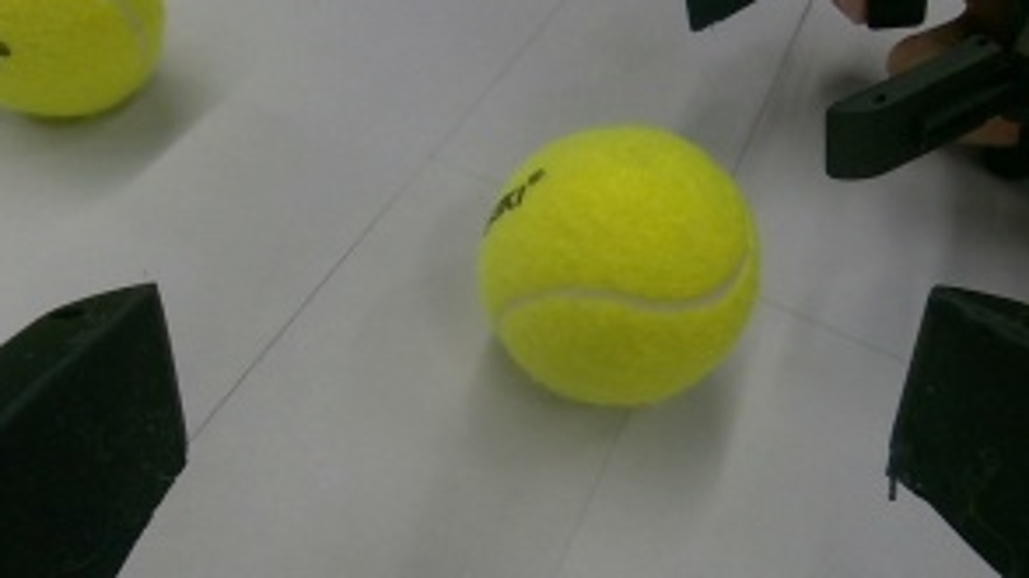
(1) how far away is the tennis ball at x=621, y=236 from the camera in this shot
In cm, please. Leave out the unit.
Solution: 15.6
(2) the tennis ball at x=621, y=236, width
In cm, please. Leave out the unit.
Solution: 6.2
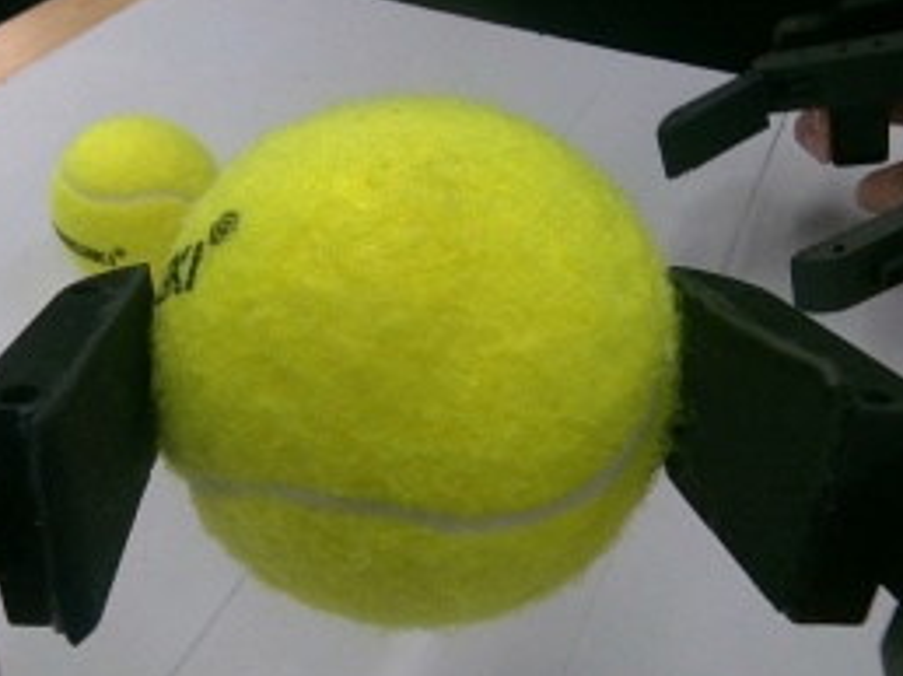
(3) how far away is the tennis ball at x=414, y=327 from the camera in this shot
In cm, please. Leave out the unit.
Solution: 8.1
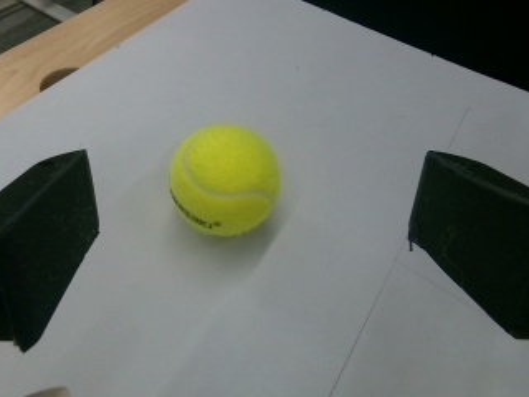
(4) how far away is the tennis ball at x=225, y=171 from the camera in this shot
In cm, please. Leave out the unit.
Solution: 18.8
